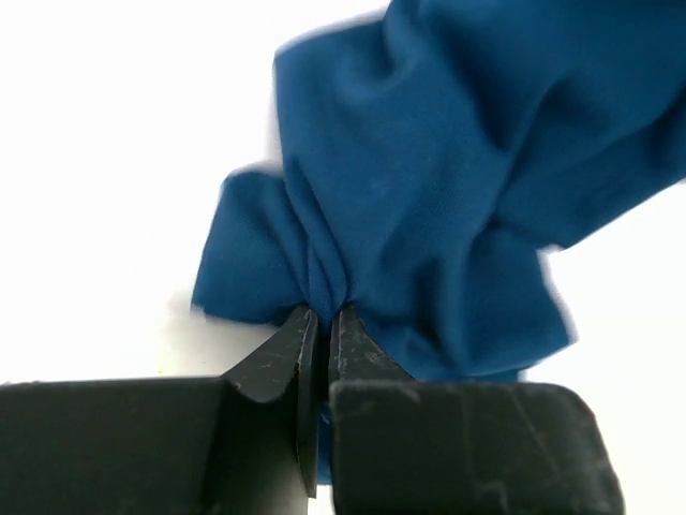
Input: Kindly provide the distance between point column 250, row 243 and point column 551, row 136. Use m. Roughly is fine.
Output: It's about 0.12m.
Input: hey which is further back, point column 25, row 309 or point column 372, row 372
Output: The farther one is point column 25, row 309.
Input: How far off is point column 3, row 271 from point column 372, row 372 (m)? Roughly is fine.
Output: Roughly 0.14m in a straight line.
